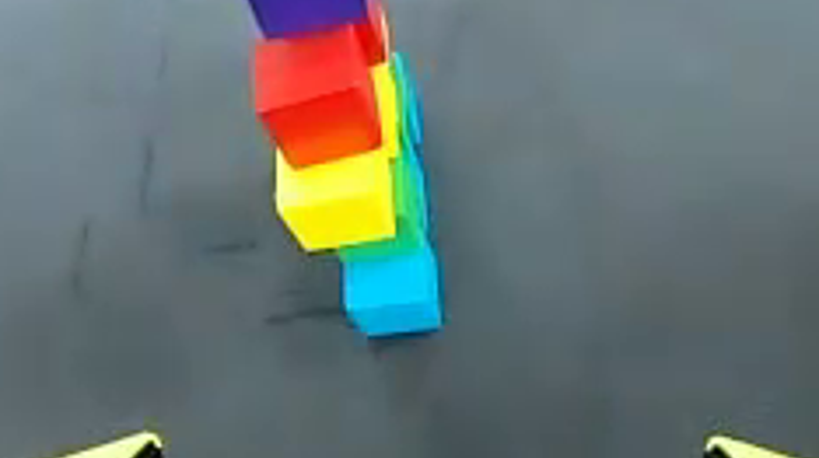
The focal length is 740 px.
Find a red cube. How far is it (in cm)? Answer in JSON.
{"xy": [313, 103], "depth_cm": 20.1}
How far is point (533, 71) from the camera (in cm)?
33.8
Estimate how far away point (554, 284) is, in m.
0.284
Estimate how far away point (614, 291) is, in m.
0.278
